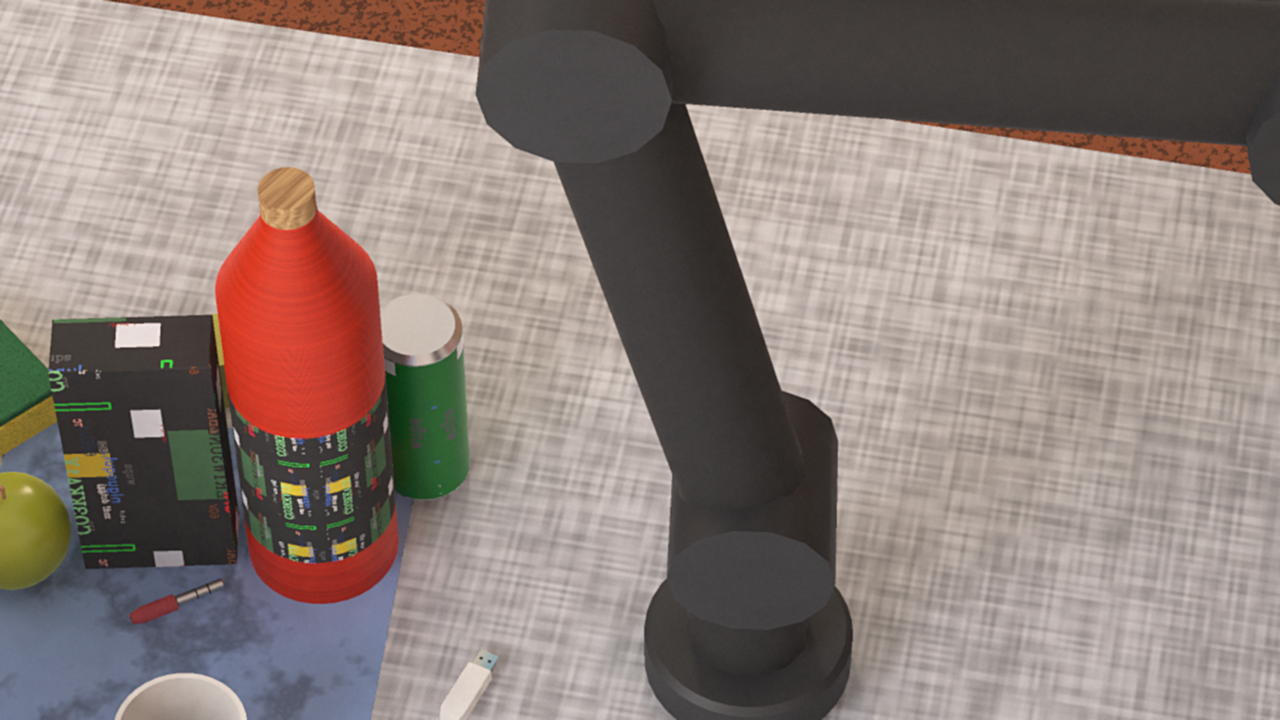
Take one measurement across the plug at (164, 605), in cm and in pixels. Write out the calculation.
Real size ≈ 5.7 cm
Endpoints: (131, 619), (223, 582)
Size in pixels = √((223 − 131)² + (619 − 582)²) = 99 px
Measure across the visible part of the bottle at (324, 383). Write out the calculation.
Real size ≈ 8.6 cm
Endpoints: (228, 392), (385, 378)
Size in pixels = √((385 − 228)² + (392 − 378)²) = 158 px
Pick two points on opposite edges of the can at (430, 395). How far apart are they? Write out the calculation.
Real size ≈ 4.5 cm
Endpoints: (388, 399), (465, 393)
Size in pixels = √((465 − 388)² + (399 − 393)²) = 77 px
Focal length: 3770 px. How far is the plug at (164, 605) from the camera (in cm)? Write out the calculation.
Distance from the camera = focal length × real size / size in pixels = 3770 × 5.7 / 99 = 217.1 cm
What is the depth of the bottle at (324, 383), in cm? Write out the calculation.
Distance from the camera = focal length × real size / size in pixels = 3770 × 8.6 / 158 = 205.2 cm
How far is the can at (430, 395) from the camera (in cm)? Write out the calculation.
Distance from the camera = focal length × real size / size in pixels = 3770 × 4.5 / 77 = 220.3 cm
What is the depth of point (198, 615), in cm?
218.3
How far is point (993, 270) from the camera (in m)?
2.352
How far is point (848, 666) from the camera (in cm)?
213.7
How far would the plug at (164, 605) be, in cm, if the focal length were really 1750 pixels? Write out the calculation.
Distance from the camera = focal length × real size / size in pixels = 1750 × 5.7 / 99 = 100.8 cm
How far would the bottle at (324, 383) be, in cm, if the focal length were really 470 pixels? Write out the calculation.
Distance from the camera = focal length × real size / size in pixels = 470 × 8.6 / 158 = 25.6 cm
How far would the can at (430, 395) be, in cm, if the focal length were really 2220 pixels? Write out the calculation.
Distance from the camera = focal length × real size / size in pixels = 2220 × 4.5 / 77 = 129.7 cm
